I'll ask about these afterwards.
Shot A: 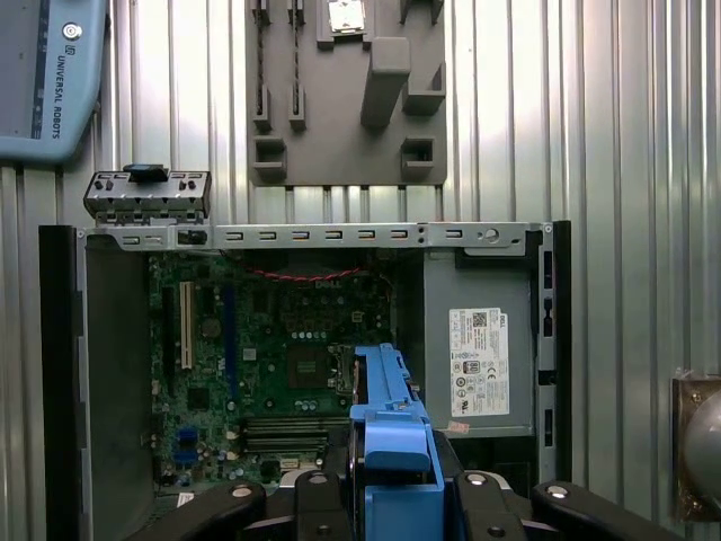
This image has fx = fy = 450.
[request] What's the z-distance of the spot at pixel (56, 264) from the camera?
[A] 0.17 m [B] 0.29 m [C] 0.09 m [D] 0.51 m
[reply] [B] 0.29 m
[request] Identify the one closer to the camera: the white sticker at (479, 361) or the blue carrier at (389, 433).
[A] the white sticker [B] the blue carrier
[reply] [B] the blue carrier
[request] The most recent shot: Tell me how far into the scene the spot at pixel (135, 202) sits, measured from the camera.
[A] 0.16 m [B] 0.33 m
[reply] [B] 0.33 m
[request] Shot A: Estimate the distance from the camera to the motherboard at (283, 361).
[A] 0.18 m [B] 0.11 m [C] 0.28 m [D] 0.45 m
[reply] [D] 0.45 m
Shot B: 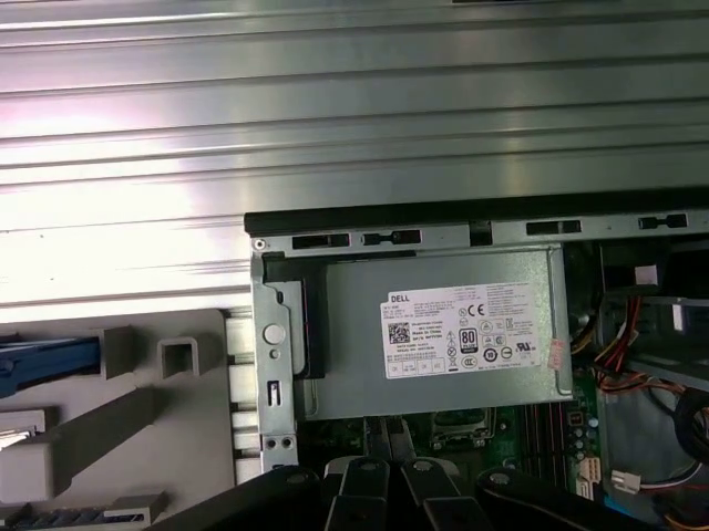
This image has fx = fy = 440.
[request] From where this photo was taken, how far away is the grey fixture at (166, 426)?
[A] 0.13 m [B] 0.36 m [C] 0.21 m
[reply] [B] 0.36 m
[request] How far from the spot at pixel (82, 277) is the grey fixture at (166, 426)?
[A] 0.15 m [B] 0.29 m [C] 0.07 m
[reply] [A] 0.15 m
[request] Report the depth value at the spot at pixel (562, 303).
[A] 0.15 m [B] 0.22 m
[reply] [B] 0.22 m
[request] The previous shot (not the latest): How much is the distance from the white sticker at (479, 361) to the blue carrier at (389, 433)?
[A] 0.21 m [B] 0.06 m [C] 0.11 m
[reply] [A] 0.21 m
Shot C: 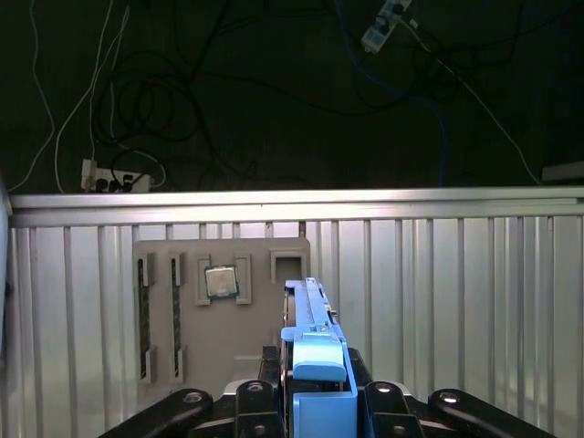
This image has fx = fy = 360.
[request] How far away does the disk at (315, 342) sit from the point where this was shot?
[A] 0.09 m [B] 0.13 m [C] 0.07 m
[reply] [B] 0.13 m
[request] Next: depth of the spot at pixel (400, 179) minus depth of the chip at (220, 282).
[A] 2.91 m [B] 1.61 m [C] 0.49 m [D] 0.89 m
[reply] [D] 0.89 m
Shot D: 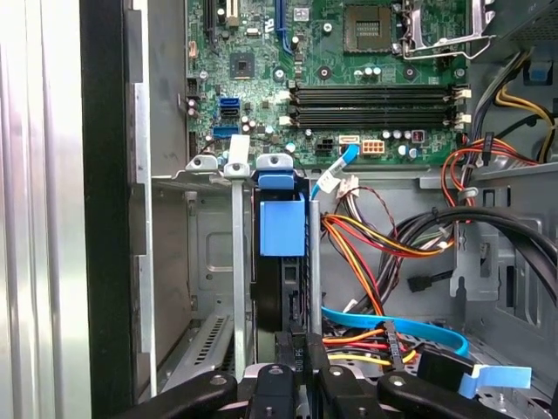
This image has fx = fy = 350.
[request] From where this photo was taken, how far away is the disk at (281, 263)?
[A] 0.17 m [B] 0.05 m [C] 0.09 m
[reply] [A] 0.17 m
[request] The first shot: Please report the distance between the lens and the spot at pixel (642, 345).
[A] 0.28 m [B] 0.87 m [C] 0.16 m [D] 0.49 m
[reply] [D] 0.49 m
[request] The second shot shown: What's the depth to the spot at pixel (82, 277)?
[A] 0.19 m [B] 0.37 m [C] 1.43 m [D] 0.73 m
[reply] [B] 0.37 m
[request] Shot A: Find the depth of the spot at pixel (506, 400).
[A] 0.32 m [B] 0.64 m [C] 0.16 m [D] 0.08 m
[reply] [A] 0.32 m
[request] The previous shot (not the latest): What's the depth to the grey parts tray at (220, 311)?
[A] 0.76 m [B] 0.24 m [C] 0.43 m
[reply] [C] 0.43 m
